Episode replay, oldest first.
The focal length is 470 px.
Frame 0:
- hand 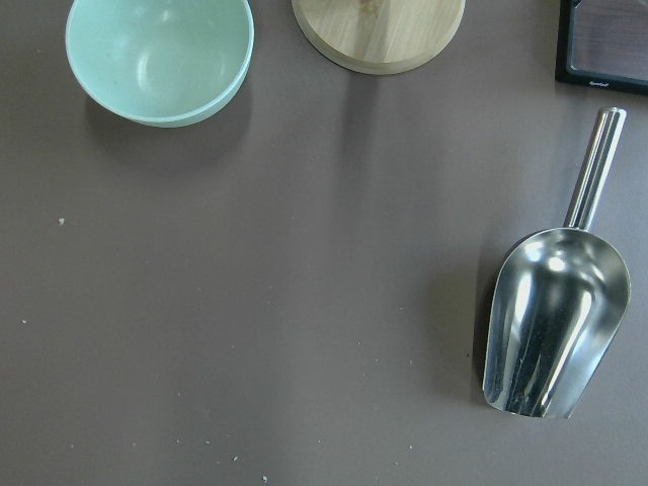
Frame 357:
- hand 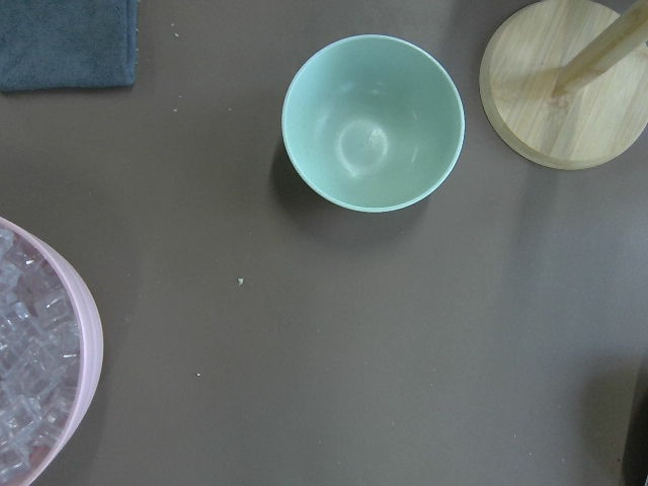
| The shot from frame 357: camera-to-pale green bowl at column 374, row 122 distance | 39.0 centimeters |
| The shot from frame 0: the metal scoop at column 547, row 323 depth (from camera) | 35.6 centimeters |
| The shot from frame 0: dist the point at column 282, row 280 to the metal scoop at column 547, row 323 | 20.6 centimeters |
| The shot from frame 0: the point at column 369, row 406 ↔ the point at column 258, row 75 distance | 28.5 centimeters |
